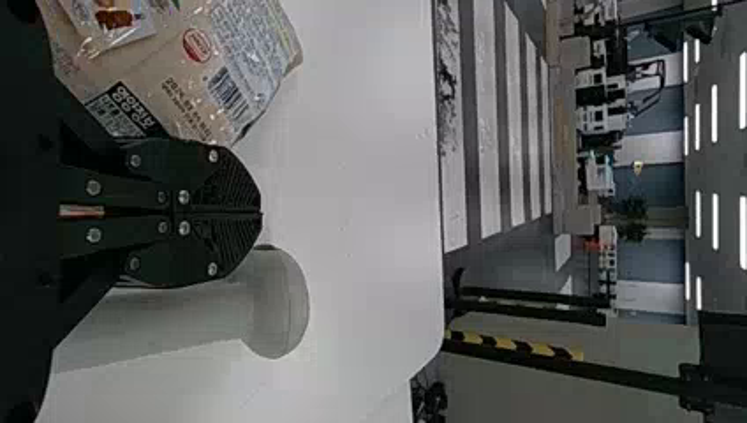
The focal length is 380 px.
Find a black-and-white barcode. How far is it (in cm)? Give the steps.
Position in the image: (224, 90)
Edge pixels: (215, 76), (244, 122)
Span in pixels = √((244 - 215)² + (122 - 76)²) = 54 px
True span ≈ 2.9 cm
Distance from the camera = focal length · true span / span in pixels = 380 · 2.9 / 54 = 20.4 cm
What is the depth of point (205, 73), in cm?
19.2
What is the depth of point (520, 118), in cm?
421.2
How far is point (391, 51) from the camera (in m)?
0.466
